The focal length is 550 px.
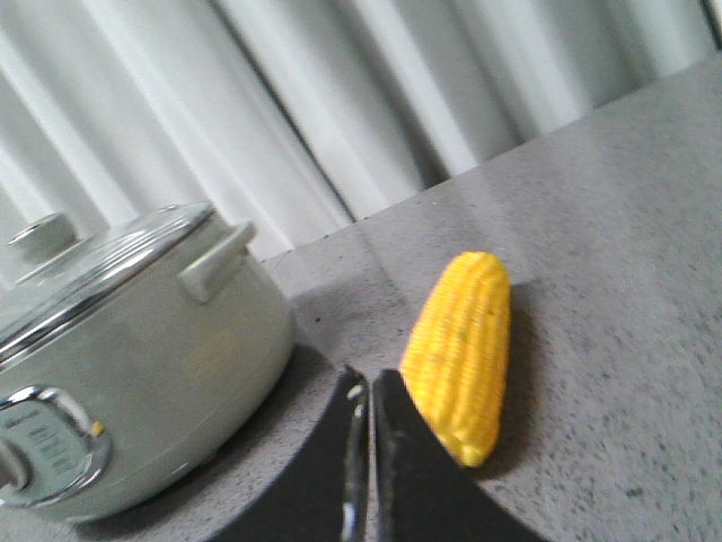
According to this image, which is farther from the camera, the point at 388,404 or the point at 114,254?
the point at 114,254

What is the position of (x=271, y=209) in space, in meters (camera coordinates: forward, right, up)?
(0.756, -0.129, 0.068)

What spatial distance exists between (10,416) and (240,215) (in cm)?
48.0

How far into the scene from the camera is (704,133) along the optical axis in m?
0.421

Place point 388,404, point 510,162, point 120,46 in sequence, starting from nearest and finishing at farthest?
point 388,404
point 510,162
point 120,46

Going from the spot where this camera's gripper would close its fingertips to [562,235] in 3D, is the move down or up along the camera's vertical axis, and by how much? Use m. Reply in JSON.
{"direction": "up", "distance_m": 0.049}

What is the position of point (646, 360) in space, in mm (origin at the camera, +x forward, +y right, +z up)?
(255, 129, -46)

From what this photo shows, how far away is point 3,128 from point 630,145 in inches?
28.78

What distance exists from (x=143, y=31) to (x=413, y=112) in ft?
1.116

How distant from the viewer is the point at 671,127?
46.4cm

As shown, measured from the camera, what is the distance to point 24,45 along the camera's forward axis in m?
0.689

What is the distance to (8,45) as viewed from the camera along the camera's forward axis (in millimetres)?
680

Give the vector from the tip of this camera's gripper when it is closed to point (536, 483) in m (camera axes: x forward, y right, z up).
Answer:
(0.112, 0.070, -0.060)

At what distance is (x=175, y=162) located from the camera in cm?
76.7

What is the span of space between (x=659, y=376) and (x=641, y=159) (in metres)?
0.253

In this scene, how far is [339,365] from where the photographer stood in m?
0.411

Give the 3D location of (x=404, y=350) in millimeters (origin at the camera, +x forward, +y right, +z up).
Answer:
(379, 27, -63)

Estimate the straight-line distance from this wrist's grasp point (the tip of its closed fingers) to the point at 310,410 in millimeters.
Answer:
270

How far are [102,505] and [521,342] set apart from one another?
0.920ft

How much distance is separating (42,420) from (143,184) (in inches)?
21.04

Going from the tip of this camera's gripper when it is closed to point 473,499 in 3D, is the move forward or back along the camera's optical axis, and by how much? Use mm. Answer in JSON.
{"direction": "back", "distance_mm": 46}

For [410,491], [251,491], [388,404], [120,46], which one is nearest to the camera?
[410,491]

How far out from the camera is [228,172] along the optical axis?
2.436 feet

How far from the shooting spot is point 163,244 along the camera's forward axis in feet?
1.177

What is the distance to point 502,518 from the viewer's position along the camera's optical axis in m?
0.066

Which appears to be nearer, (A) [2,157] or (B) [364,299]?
(B) [364,299]

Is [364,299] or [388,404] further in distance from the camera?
[364,299]
